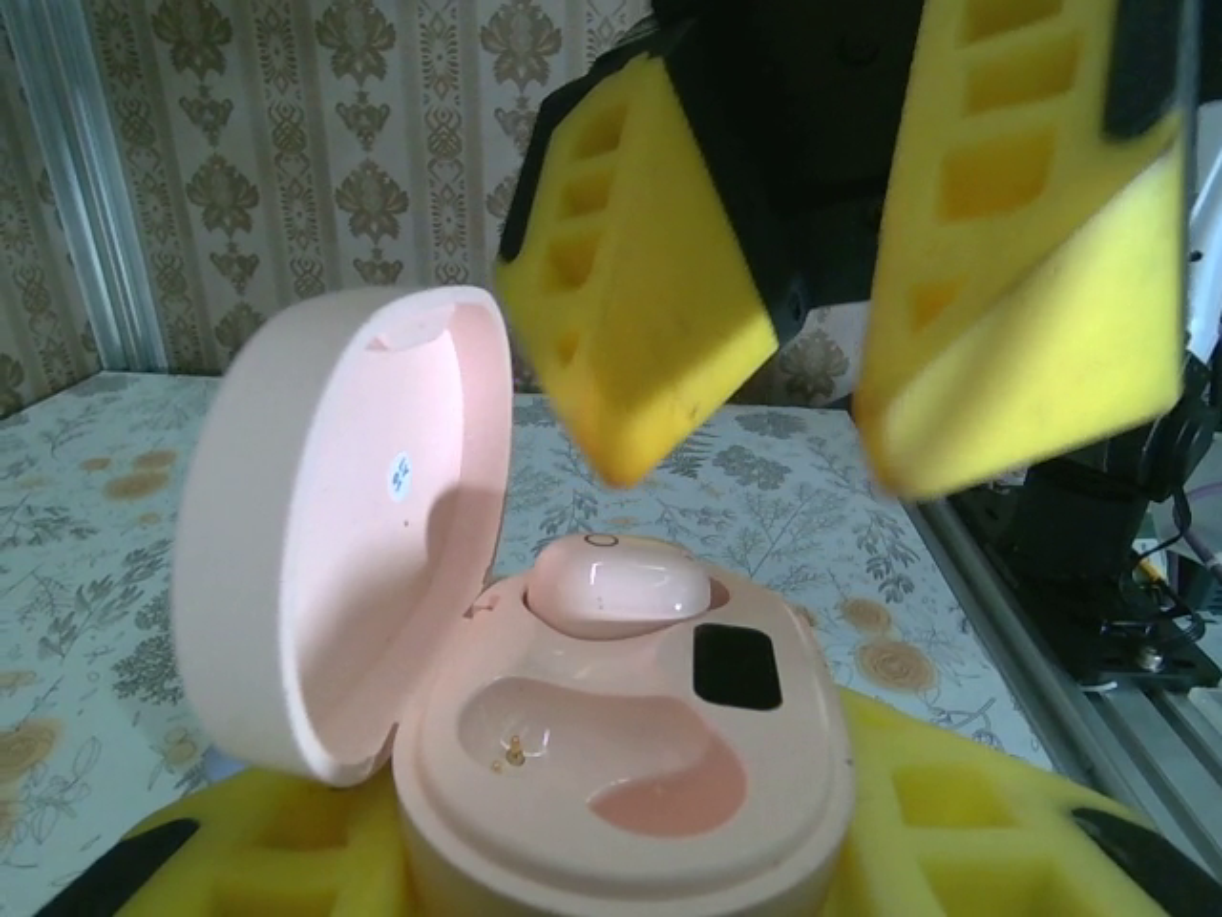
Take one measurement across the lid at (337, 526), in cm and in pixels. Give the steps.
Physical size ≈ 3.7 cm
Edge pixels: (277, 768), (396, 292)
Size in the image = sqrt((396 - 277)^2 + (768 - 292)^2) = 491 px
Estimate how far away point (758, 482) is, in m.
0.545
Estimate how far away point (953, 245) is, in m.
0.073
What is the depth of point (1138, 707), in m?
0.351
